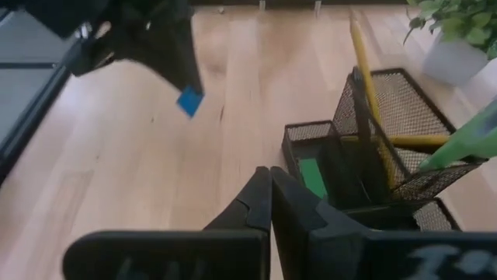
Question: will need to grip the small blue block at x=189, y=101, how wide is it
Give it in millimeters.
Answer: 20

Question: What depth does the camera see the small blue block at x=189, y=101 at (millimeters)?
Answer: 246

